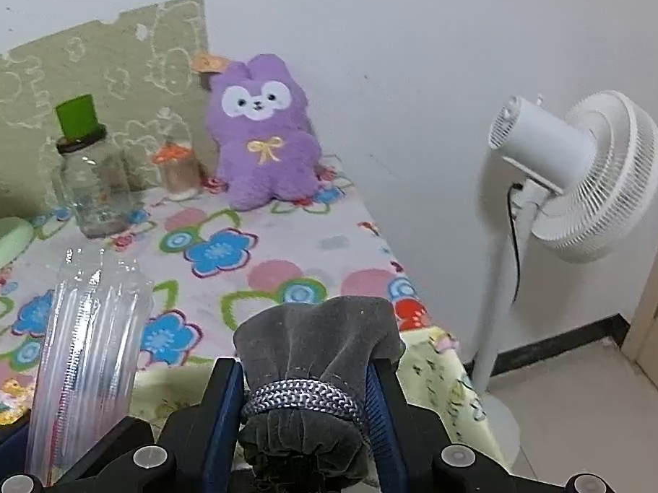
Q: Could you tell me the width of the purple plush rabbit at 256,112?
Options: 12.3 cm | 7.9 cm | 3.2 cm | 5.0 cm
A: 12.3 cm
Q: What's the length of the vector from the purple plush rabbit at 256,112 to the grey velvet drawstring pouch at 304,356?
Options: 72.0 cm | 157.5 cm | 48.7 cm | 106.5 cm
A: 48.7 cm
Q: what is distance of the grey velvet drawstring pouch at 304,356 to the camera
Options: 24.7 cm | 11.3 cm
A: 11.3 cm
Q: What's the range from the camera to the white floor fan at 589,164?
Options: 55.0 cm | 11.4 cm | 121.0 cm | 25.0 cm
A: 55.0 cm
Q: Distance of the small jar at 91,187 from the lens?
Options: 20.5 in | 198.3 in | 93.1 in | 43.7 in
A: 20.5 in
